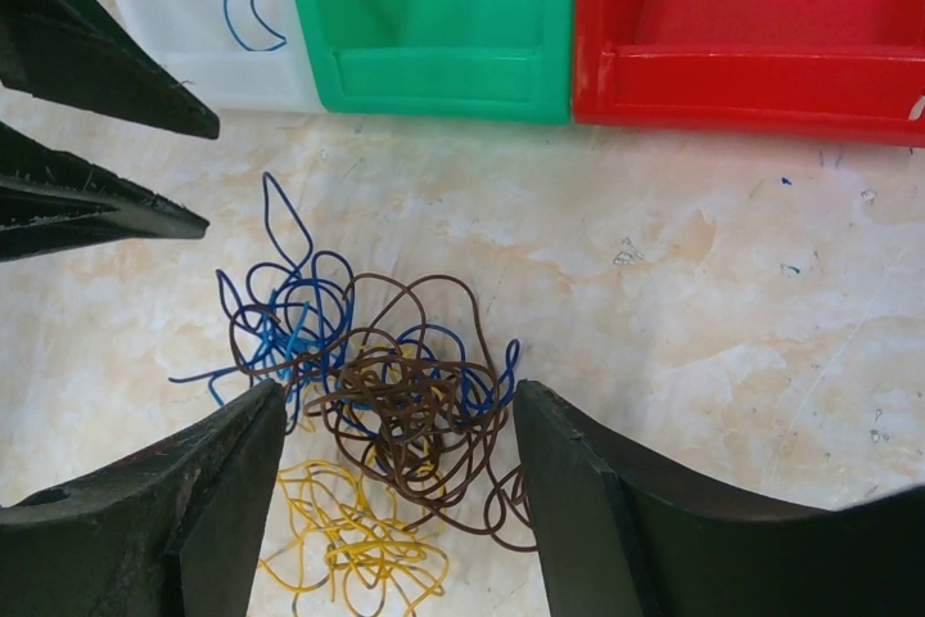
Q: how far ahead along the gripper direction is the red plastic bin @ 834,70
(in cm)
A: The approach depth from the fingertips to the red plastic bin @ 834,70 is about 9cm.
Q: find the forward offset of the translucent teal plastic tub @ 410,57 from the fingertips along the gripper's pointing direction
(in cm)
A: Measured along the approach axis, the fingertips are short of the translucent teal plastic tub @ 410,57 by 15cm.
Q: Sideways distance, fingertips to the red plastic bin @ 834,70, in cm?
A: The left/right gap between the gripper fingers and the red plastic bin @ 834,70 measures 13cm right.
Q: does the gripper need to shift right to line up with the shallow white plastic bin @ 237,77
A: No
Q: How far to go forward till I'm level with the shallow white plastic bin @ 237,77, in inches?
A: Moving straight along its axis, the tool tip reaches the level of the shallow white plastic bin @ 237,77 after 8in.
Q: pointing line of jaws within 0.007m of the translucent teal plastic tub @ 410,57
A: No
